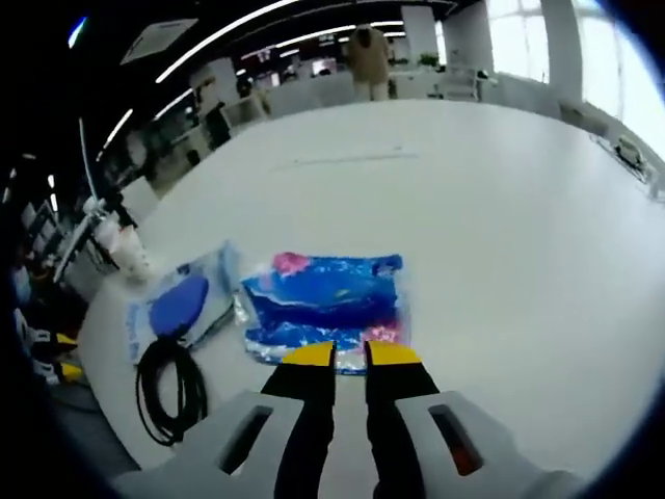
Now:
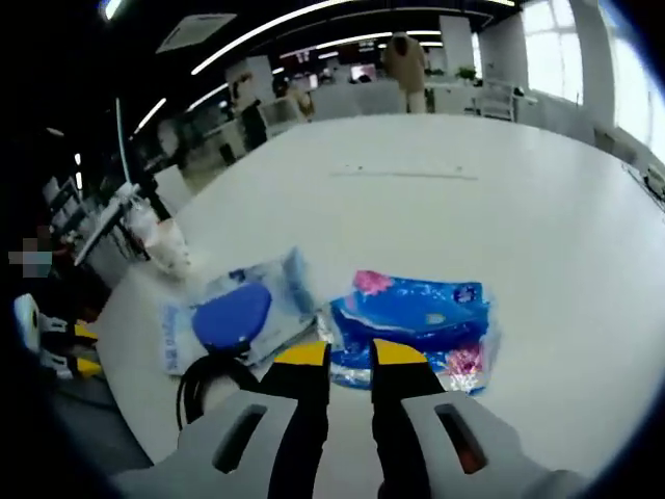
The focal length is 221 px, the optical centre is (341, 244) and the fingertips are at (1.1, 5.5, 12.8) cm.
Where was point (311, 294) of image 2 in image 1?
[233, 278]
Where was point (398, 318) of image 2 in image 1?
[307, 294]
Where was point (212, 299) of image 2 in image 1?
[164, 293]
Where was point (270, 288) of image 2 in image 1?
[208, 277]
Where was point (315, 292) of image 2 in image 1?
[237, 276]
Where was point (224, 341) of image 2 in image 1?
[171, 328]
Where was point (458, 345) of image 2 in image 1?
[374, 321]
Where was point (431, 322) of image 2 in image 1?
[336, 297]
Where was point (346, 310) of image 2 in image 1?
[256, 288]
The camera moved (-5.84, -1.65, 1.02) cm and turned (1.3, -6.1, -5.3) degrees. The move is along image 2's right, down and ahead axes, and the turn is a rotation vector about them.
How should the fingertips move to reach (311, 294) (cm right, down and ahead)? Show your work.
Match in image 1: (233, 278)
Lens distortion: too large to triangulate
Depth by eye ≈ 18.3 cm
Right of the camera ≈ -2.6 cm
Down from the camera ≈ 4.3 cm
Offset = (right, down, depth) - fingertips = (-2.6, 4.3, 18.3) - (1.1, 5.5, 12.8) = (-3.7, -1.2, 5.5) cm
Between the fingers? no
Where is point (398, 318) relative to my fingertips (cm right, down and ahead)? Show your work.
Match in image 1: (307, 294)
Lens distortion: small
With the camera's turn undone = (307, 294) rotated by (-1.3, 6.1, 5.3) degrees = (326, 296)
Disparity in x = 326 - 398 = -72 px
Pixels from centre = 326 - 341 = -15 px
Depth = (focal length · move right - pixels from centre · move ahead) / disparity = (221 · (-5.84) - (-15) · 1.02) / (-72) = (-1290.64 - (-15.3)) / (-72) = -1275.34 / (-72) = 17.7 cm
Right of the camera ≈ 4.8 cm
Down from the camera ≈ 6.3 cm
Offset = (right, down, depth) - fingertips = (4.8, 6.3, 17.7) - (1.1, 5.5, 12.8) = (3.7, 0.8, 4.9) cm
Between the fingers? no
